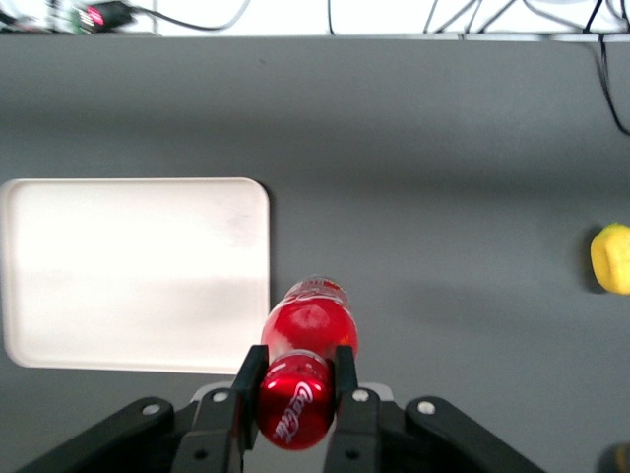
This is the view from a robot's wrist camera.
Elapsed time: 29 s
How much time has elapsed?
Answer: 29 seconds have elapsed.
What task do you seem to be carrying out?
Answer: Gripping or moving a red item
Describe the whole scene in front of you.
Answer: A black two-fingered gripper reaches in from the bottom, with a red Coca-Cola container between its fingers, over a plain grey surface. A white rectangular tray with rounded corners lies on the left, and a yellow object sits at the right edge. Dark cables run across the bright area at the top.
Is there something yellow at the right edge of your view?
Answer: Yes, a yellow object is partly visible at the right edge.
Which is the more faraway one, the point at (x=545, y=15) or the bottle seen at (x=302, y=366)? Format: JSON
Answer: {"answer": "point at (x=545, y=15)"}
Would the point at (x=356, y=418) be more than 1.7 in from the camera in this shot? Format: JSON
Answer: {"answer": true}
